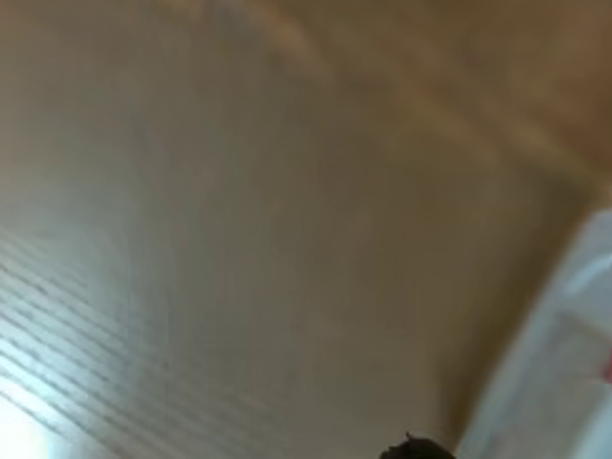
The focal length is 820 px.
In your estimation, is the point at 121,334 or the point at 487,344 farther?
the point at 487,344

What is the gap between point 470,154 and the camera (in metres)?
0.339

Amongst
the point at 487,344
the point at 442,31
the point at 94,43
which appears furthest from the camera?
the point at 487,344

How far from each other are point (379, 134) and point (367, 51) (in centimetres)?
3.3

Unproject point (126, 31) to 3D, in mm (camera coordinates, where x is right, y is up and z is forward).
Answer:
(-70, 78, 310)

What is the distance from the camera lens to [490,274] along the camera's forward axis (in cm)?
34.8

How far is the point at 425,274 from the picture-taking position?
0.344m

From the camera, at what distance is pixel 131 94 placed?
0.314 meters

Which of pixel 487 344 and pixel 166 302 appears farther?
pixel 487 344

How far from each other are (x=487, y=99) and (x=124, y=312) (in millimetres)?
167

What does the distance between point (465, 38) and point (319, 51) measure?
0.184 feet

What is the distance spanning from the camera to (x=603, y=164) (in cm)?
34.7

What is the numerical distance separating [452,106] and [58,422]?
0.205 meters

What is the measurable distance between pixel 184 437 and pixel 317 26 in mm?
176

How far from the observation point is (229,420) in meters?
0.342

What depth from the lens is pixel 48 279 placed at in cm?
32.1

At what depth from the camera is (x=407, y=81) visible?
0.330m

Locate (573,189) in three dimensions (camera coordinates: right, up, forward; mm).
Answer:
(102, 16, 347)

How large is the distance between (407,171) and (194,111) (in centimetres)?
8.7

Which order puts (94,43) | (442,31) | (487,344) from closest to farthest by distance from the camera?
(94,43) < (442,31) < (487,344)

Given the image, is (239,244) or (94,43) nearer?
(94,43)

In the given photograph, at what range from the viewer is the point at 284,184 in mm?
330

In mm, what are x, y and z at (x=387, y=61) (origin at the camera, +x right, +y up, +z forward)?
(30, 66, 328)
